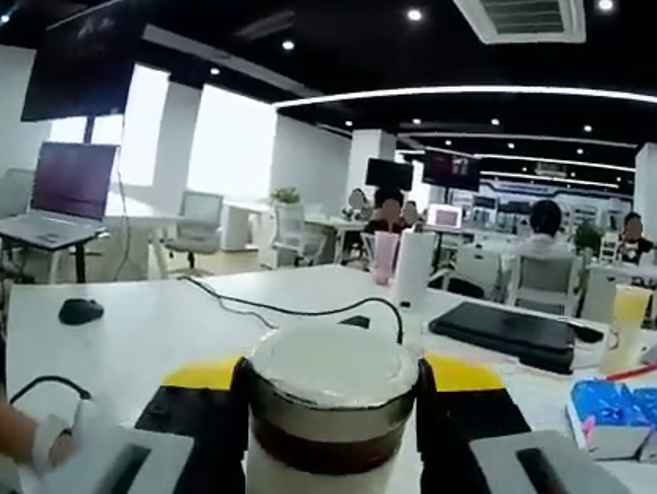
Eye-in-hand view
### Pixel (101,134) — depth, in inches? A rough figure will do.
34in.

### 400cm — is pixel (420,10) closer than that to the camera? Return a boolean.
True

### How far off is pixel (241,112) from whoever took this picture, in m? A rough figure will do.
About 5.15m from the camera.

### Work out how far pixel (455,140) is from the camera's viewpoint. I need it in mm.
It's 5551mm away.

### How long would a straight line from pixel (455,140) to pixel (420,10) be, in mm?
3516mm or so.

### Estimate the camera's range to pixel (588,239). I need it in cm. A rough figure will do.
Approximately 220cm.

